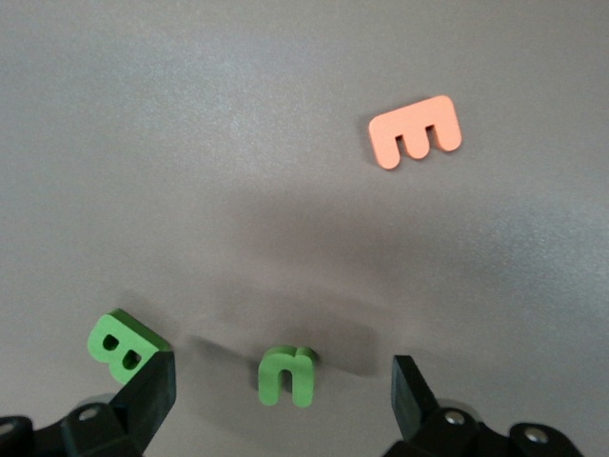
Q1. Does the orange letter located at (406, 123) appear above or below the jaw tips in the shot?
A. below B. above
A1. B

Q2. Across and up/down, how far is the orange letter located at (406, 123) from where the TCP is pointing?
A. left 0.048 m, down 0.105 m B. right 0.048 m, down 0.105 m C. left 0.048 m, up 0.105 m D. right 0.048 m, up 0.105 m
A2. D

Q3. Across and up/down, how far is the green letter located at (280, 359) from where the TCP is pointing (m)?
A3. Left 0.001 m, up 0.009 m

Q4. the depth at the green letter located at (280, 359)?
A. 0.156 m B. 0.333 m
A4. A

